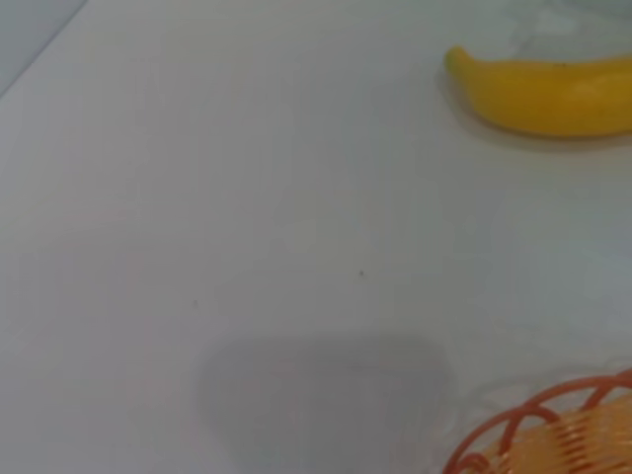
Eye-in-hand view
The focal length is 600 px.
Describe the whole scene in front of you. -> I'm looking at a mostly empty, pale grey or white surface with a soft shadow near the bottom. A yellow banana lies at the upper right, partly out of view. The edge of a woven basket with a reddish-brown looped rim shows in the lower right corner.
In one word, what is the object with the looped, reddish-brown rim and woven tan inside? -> Basket
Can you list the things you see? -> I see a yellow banana and part of a woven basket on a pale surface.
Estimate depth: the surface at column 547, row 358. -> 259 mm
